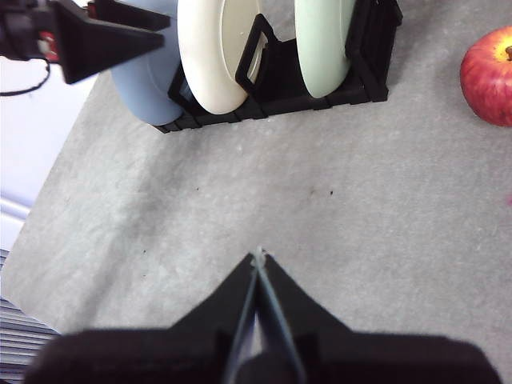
(1) If a spotlight crossed the photo starting at the left edge, would it light the apple after or before lighting the centre?
Solution: after
(2) If the robot's leftward approach in the camera view was meant to end in line with the apple, which error did it make, stopped short or overshot?
Solution: overshot
